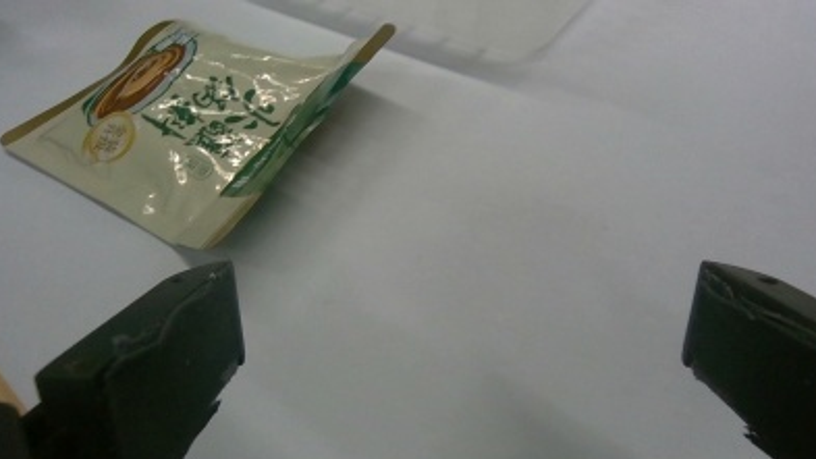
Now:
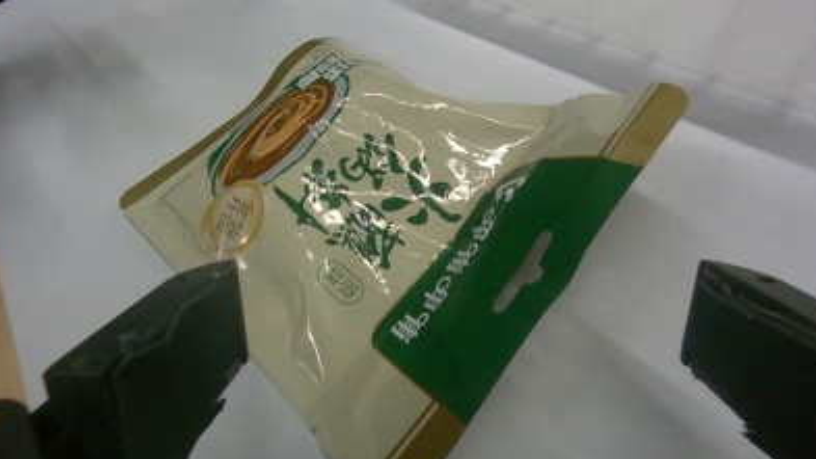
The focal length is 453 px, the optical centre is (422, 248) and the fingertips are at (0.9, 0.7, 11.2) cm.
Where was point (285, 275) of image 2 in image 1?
[154, 169]
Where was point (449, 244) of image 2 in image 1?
[270, 138]
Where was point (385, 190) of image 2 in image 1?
[227, 111]
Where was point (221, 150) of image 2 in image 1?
[93, 97]
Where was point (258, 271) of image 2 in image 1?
[132, 169]
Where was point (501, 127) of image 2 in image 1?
[307, 69]
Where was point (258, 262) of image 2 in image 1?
[132, 164]
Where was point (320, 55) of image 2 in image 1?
[173, 29]
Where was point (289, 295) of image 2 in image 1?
[158, 180]
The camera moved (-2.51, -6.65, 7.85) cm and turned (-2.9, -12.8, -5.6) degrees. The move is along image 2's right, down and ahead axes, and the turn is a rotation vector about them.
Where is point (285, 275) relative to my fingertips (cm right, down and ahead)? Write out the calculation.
Same point in image 1: (154, 169)
Lens distortion: small
Corrected for the turn = (154, 169) rotated by (2.9, 12.8, 5.6) degrees = (283, 135)
Shift in y = 135 − 275 = -140 px
Pixels from centre = 135 − 248 = -113 px
Depth = (focal length × move down − pixels from centre × move ahead) / shift = (453 × (-6.65) − (-113) × 7.85) / (-140) = (-3012.45 − (-887.05)) / (-140) = -2125.4 / (-140) = 15.2 cm
Right of the camera = (x − centre x) × depth / focal length = (285 − 422) × 15.2 / 453 = -4.6 cm
Down from the camera = (y − centre y) × depth / focal length = (275 − 248) × 15.2 / 453 = 0.9 cm
From the fingertips = (right, down, depth) − fingertips = (-4.6, 0.9, 15.2) − (0.9, 0.7, 11.2) = (-5.5, 0.2, 4.0) cm
Is that point where the fingertips would close? no
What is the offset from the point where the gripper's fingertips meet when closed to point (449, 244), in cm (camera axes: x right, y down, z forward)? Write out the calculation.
Same point in image 1: (270, 138)
Lens distortion: small
Corrected for the turn = (270, 138) rotated by (2.9, 12.8, 5.6) degrees = (387, 110)
Shift in y = 110 − 244 = -134 px
Pixels from centre = 110 − 248 = -138 px
Depth = (focal length × move down − pixels from centre × move ahead) / shift = (453 × (-6.65) − (-138) × 7.85) / (-134) = (-3012.45 − (-1083.3)) / (-134) = -1929.15 / (-134) = 14.4 cm
Right of the camera = (x − centre x) × depth / focal length = (449 − 422) × 14.4 / 453 = 0.9 cm
Down from the camera = (y − centre y) × depth / focal length = (244 − 248) × 14.4 / 453 = -0.1 cm
From the fingertips = (right, down, depth) − fingertips = (0.9, -0.1, 14.4) − (0.9, 0.7, 11.2) = (0.0, -0.8, 3.2) cm
Is that point where the fingertips would close? no
